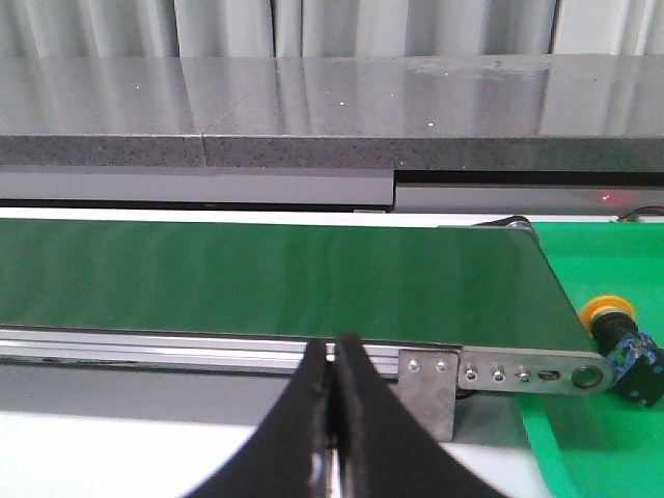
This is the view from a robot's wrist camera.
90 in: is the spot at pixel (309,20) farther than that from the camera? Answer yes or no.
no
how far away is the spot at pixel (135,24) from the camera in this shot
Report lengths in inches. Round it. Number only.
44
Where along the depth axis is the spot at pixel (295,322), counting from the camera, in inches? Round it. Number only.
12
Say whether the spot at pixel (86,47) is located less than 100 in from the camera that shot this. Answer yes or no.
yes
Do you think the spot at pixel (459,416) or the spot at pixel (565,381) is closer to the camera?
spot at pixel (565,381)
